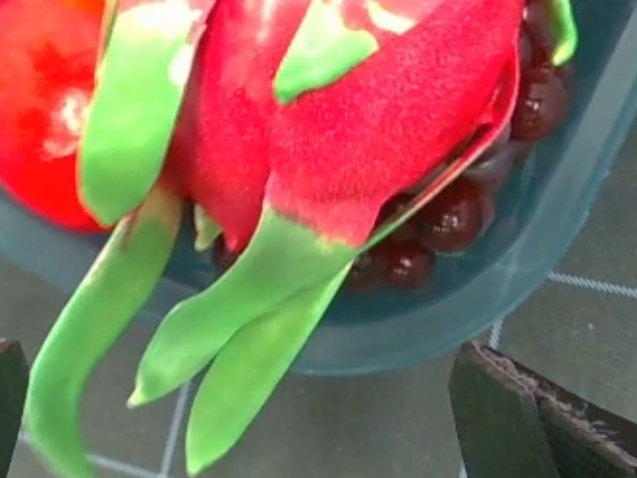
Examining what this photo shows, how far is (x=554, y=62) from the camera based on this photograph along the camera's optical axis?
0.651ft

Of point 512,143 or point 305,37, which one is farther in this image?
point 512,143

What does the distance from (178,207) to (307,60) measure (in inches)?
2.37

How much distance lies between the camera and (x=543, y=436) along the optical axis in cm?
10.9

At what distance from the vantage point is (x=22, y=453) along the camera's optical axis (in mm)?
293

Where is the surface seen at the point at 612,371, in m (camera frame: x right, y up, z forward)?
(0.103, -0.047, 0.273)

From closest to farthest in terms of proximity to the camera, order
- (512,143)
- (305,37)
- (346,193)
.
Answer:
(305,37), (346,193), (512,143)

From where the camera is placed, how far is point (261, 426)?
284 mm

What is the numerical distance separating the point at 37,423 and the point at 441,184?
10.7 cm

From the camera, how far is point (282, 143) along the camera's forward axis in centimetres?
15.1

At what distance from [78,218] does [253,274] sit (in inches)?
3.00

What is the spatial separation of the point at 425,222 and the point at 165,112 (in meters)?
0.08

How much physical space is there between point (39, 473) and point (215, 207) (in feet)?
0.59

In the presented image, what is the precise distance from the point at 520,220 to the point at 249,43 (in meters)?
0.10

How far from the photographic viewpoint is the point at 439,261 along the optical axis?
21.7 centimetres

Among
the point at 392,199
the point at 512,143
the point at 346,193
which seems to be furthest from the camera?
the point at 512,143

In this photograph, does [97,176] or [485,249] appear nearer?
[97,176]

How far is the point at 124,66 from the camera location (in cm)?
14.6

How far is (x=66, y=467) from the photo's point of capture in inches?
6.74

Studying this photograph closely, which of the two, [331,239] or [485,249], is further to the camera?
[485,249]

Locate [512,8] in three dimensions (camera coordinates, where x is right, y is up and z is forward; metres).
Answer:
(0.039, 0.046, 0.159)

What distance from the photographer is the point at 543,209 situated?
0.694 ft

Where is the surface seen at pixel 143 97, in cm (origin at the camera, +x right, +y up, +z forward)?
(-3.4, 2.7, 14.5)
